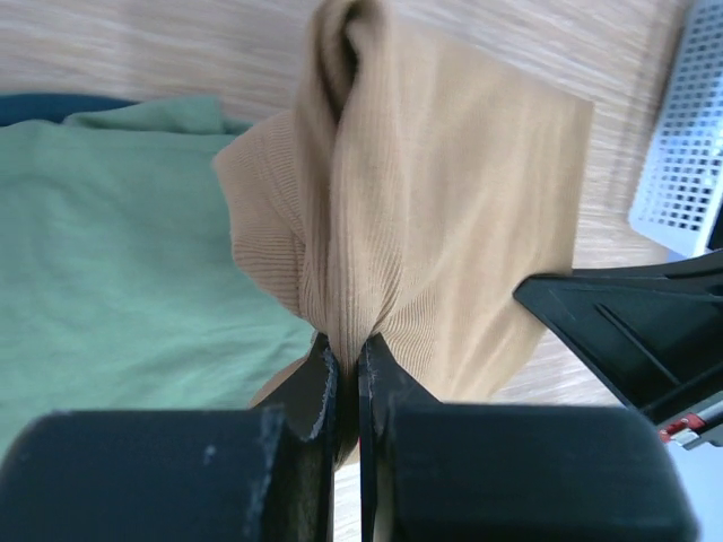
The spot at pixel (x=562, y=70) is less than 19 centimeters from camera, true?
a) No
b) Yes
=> a)
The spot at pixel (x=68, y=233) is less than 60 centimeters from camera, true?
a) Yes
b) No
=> a)
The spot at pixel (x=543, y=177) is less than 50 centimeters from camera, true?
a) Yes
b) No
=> a)
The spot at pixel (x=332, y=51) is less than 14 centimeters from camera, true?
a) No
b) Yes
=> b)
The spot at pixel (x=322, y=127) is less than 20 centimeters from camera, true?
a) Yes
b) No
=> a)
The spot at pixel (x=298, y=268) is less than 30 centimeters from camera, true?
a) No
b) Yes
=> b)
